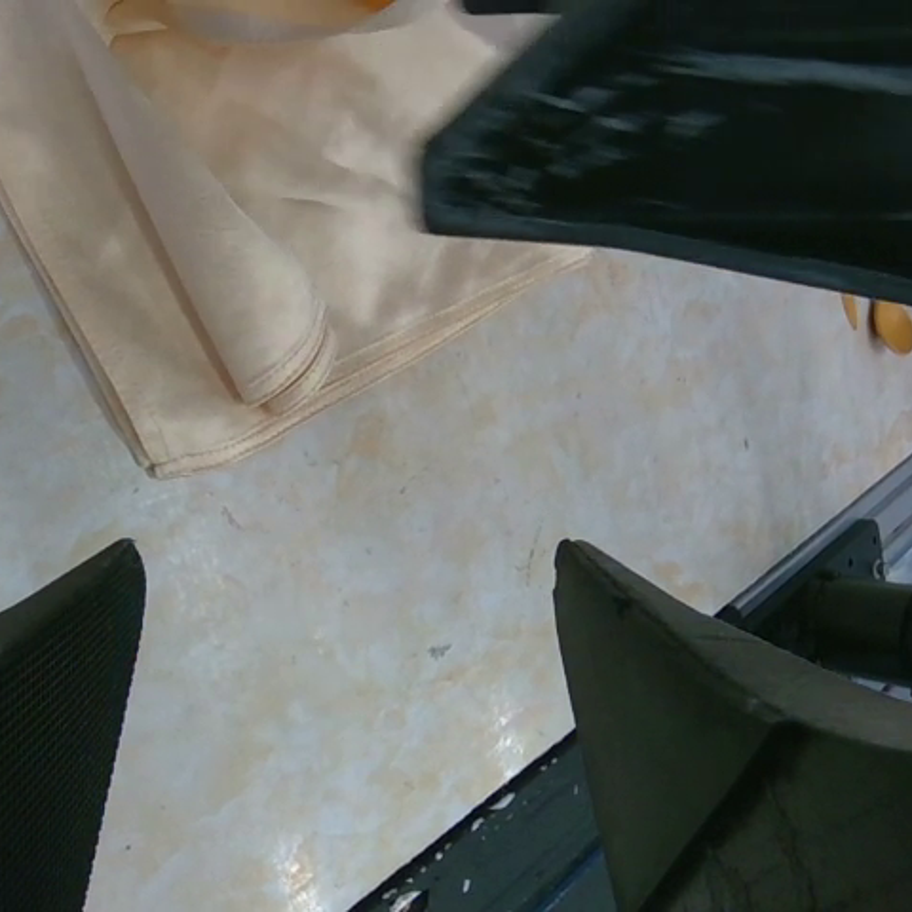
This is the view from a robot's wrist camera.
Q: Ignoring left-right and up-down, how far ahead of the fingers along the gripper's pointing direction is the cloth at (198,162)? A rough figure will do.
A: Still 17 centimetres.
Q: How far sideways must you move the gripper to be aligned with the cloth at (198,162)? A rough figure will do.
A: Probably 5 centimetres left.
